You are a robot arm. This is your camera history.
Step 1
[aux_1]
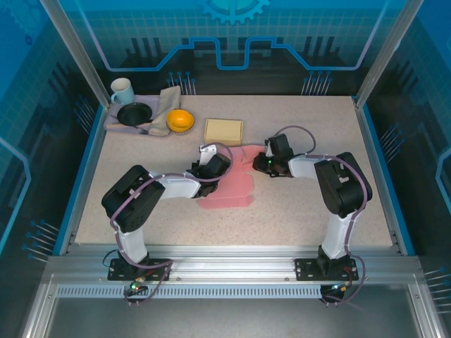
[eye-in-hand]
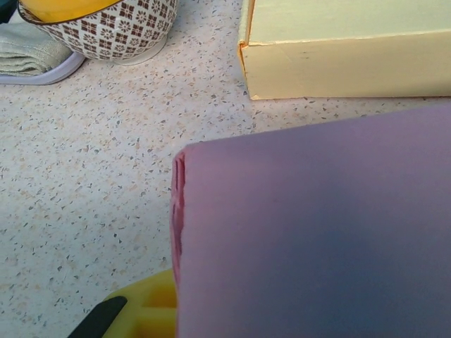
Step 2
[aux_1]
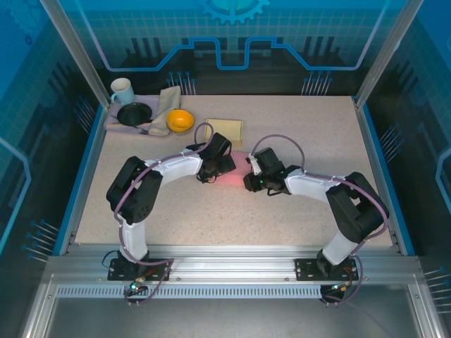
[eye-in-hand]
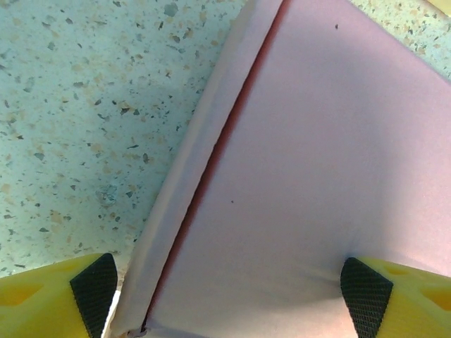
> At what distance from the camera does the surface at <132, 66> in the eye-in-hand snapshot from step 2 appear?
3.8 inches.
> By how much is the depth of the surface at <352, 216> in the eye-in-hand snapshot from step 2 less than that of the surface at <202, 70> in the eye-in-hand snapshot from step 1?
4.7 inches.
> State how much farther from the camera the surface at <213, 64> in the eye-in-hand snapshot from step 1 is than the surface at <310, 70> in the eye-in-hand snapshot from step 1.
2.1 inches.
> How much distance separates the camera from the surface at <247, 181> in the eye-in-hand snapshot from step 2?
2.9 inches.
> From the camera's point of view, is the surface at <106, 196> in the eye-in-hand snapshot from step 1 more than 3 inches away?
Yes.
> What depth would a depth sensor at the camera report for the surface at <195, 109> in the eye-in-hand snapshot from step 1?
7.5 inches.
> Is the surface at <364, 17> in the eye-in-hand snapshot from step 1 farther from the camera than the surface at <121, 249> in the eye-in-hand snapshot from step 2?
Yes.
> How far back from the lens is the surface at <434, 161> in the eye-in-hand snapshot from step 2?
3.7 inches.
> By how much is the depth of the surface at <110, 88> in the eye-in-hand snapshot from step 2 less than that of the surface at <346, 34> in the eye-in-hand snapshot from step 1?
1.6 inches.
